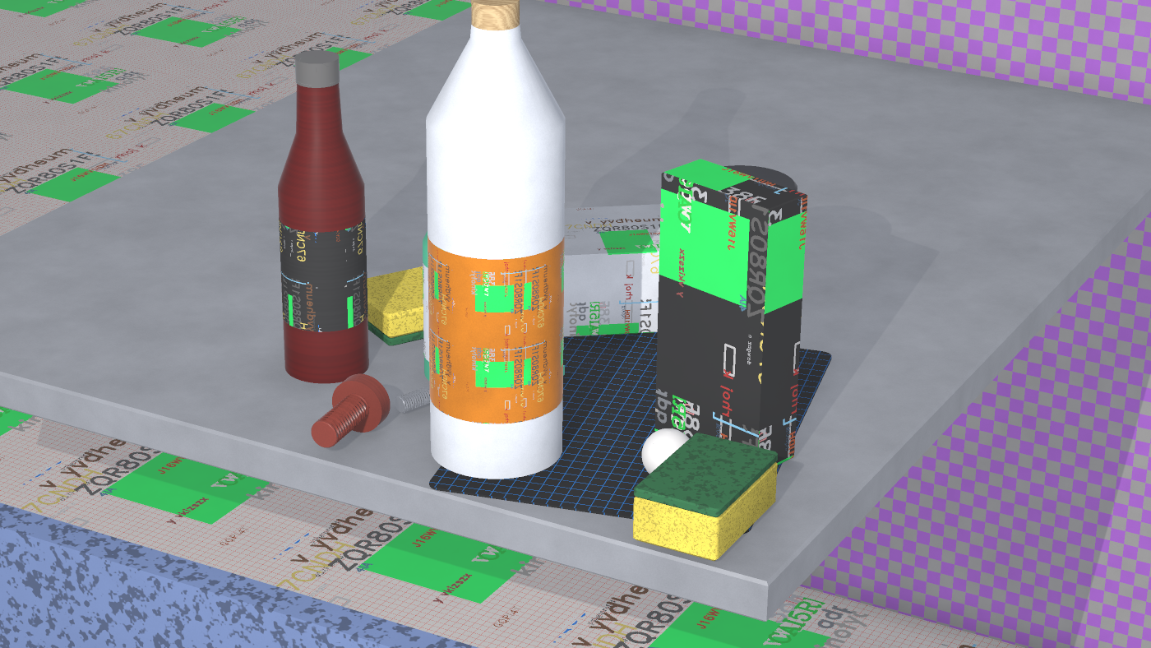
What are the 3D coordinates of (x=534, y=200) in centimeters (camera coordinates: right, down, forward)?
(-2.5, -7.7, 156.5)

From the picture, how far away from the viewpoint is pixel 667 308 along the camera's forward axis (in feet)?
5.438

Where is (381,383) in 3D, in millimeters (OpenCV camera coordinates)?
(-131, 40, 1692)

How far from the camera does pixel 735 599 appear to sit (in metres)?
1.535

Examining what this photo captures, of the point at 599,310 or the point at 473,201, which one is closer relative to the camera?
the point at 473,201

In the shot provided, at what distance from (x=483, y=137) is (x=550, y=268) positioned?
0.339 feet

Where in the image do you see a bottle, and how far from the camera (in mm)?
[496,256], 1572 mm

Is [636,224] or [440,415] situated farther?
[636,224]

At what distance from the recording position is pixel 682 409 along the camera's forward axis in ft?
5.497

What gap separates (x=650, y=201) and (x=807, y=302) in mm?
237

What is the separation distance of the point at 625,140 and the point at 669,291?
0.602 meters

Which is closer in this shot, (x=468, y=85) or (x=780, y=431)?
(x=468, y=85)

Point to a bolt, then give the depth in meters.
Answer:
(352, 409), 1.673 meters

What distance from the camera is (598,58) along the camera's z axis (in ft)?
8.036

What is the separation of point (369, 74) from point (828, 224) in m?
0.553

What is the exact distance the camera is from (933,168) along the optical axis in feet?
7.151

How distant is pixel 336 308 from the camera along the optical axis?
1.748 meters

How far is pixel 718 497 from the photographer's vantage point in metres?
1.538

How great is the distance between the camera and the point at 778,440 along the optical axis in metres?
1.648
